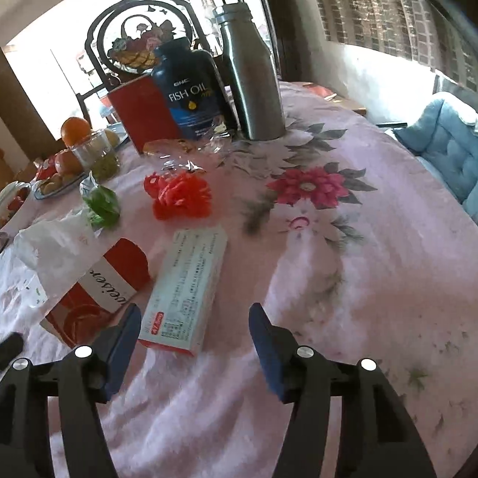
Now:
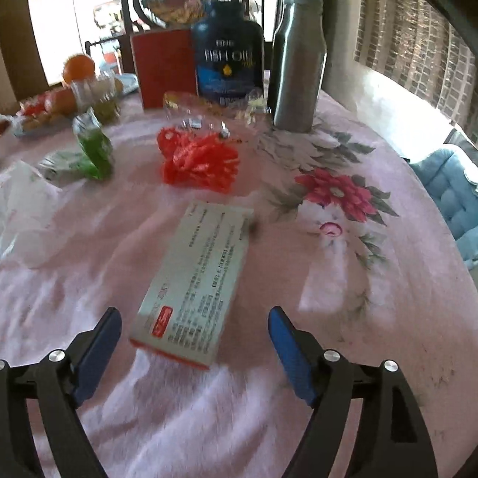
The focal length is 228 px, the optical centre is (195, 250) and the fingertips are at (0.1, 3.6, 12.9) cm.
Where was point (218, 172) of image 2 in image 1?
[194, 201]
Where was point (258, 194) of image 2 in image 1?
[232, 209]
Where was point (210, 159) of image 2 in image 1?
[184, 194]
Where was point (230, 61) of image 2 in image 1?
[191, 96]
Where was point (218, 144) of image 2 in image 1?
[188, 179]
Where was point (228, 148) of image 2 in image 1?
[198, 180]
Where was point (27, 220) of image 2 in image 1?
[61, 267]
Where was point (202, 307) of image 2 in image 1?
[183, 308]
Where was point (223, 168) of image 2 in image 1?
[198, 197]
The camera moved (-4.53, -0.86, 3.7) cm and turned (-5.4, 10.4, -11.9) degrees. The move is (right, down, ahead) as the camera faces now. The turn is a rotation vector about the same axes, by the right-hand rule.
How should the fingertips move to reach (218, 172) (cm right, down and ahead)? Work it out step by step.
Match in image 1: (194, 201)
Lens distortion: small
With the camera's turn undone = (194, 201) rotated by (5.4, -10.4, 11.9) degrees = (165, 174)
Disparity in x = 165 - 218 = -53 px
Pixels from centre = 165 - 195 = -30 px
Depth = (focal length * move right - pixels from centre * move ahead) / disparity = (228 * (-4.53) - (-30) * 3.7) / (-53) = (-1032.84 - (-111)) / (-53) = -921.84 / (-53) = 17.4 cm
Right of the camera ≈ 1.8 cm
Down from the camera ≈ -6.2 cm
From the fingertips = (right, down, depth) - fingertips = (1.8, -6.2, 17.4) - (0.1, 3.6, 12.9) = (1.7, -9.8, 4.5) cm
Between the fingers? no
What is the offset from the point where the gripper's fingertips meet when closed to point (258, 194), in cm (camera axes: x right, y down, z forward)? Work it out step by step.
Match in image 1: (232, 209)
Lens distortion: small
With the camera's turn undone = (232, 209) rotated by (5.4, -10.4, 11.9) degrees = (201, 192)
Disparity in x = 201 - 258 = -57 px
Pixels from centre = 201 - 195 = 6 px
Depth = (focal length * move right - pixels from centre * move ahead) / disparity = (228 * (-4.53) - 6 * 3.7) / (-57) = (-1032.84 - 22.2) / (-57) = -1055.04 / (-57) = 18.5 cm
Right of the camera ≈ 5.3 cm
Down from the camera ≈ -4.8 cm
From the fingertips = (right, down, depth) - fingertips = (5.3, -4.8, 18.5) - (0.1, 3.6, 12.9) = (5.2, -8.4, 5.6) cm
Between the fingers? no
